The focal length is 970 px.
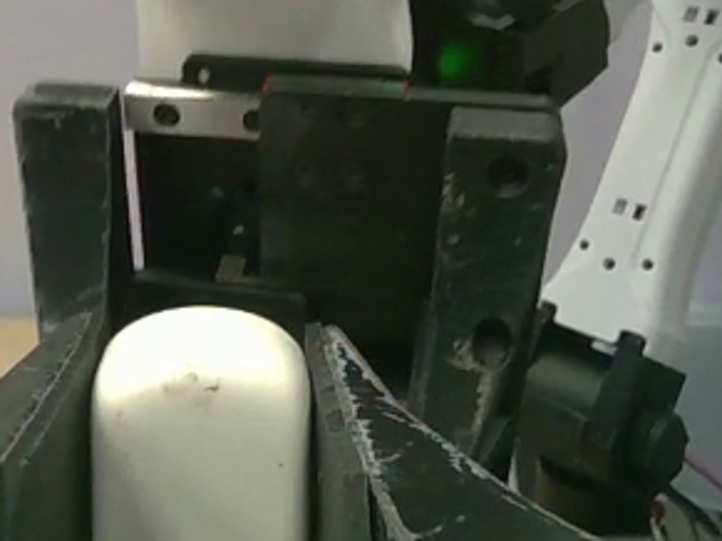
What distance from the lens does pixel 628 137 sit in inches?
20.06

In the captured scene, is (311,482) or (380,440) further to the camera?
(311,482)

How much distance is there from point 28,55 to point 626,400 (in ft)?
1.772

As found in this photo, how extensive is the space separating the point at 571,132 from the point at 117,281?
0.622m

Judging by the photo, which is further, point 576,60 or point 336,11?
point 576,60

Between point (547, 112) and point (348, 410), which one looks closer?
point (348, 410)

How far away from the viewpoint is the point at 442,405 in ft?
0.650

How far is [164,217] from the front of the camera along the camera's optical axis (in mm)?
226

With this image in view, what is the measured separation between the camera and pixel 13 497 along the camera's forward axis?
86 mm

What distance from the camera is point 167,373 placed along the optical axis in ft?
0.379

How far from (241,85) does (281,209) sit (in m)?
0.028

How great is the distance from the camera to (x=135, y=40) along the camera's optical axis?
750 mm

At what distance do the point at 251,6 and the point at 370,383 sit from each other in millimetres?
107

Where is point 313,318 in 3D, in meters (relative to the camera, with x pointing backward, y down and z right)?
(-0.220, 0.011, -0.011)

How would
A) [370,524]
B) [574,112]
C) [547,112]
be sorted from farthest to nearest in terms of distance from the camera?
[574,112] → [547,112] → [370,524]

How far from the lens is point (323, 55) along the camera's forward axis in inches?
8.03

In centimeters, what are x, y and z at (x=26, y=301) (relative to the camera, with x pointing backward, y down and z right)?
(-86.2, 2.9, -30.6)

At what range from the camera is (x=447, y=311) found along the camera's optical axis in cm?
19.6

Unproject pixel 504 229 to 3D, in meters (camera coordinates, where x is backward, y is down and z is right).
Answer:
(-0.191, -0.008, 0.027)

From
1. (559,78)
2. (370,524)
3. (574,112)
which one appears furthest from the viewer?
(574,112)

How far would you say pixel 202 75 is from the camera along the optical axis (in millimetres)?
208

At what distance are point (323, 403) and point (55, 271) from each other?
101mm

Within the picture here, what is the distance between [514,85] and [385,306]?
113mm
